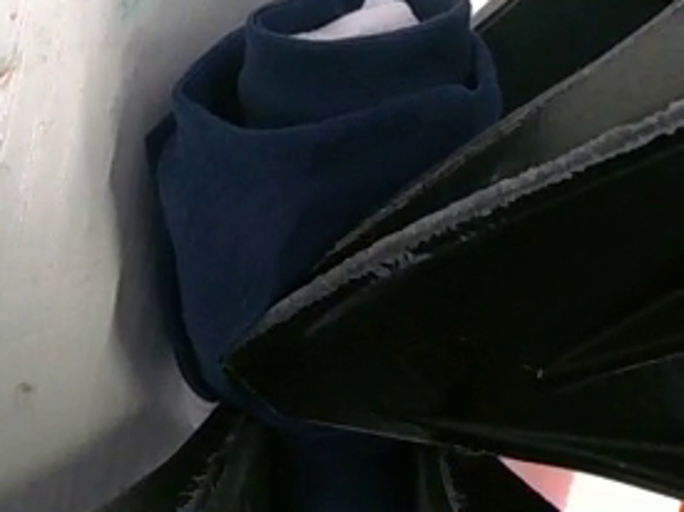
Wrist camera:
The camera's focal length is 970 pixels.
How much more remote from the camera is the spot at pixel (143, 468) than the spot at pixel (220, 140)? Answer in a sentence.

I'd say 3.2 cm.

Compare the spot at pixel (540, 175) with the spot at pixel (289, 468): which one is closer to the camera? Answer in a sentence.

That would be the spot at pixel (540, 175).

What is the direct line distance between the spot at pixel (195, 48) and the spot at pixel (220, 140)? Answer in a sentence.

They're about 1.7 cm apart.

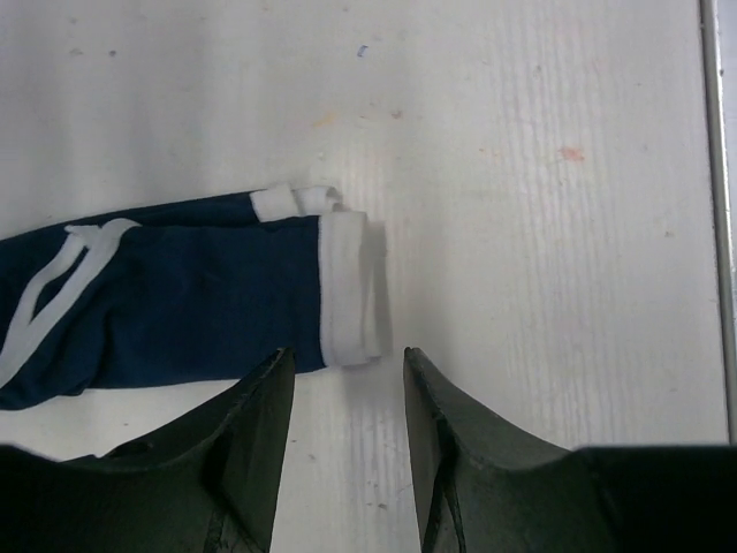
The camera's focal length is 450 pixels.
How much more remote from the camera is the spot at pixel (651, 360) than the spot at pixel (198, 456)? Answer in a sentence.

I'd say 10.4 cm.

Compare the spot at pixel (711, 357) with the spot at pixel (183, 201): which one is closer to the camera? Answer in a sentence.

That would be the spot at pixel (711, 357).

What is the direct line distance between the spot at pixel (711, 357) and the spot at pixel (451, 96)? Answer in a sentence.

They're about 14.2 cm apart.

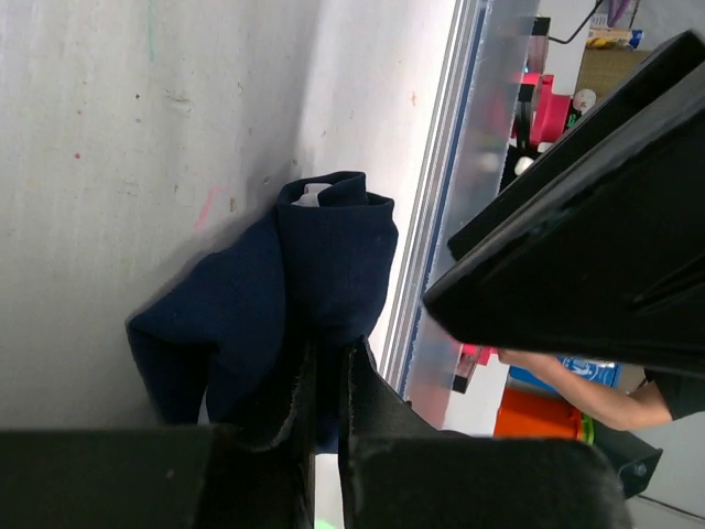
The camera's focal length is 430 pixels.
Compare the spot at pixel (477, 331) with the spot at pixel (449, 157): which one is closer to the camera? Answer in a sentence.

That would be the spot at pixel (477, 331).

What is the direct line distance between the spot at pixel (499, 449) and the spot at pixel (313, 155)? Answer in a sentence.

They're about 12.5 cm apart.

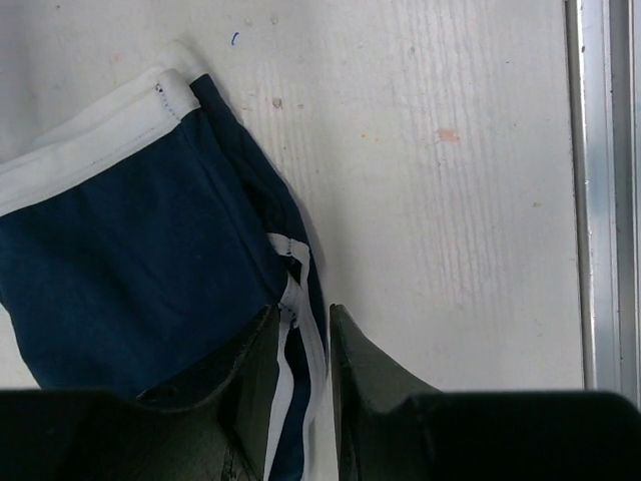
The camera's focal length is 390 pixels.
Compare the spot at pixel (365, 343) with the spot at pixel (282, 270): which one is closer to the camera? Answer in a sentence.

That would be the spot at pixel (365, 343).

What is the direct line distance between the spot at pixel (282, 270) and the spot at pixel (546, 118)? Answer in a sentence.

They're about 12.2 cm apart.

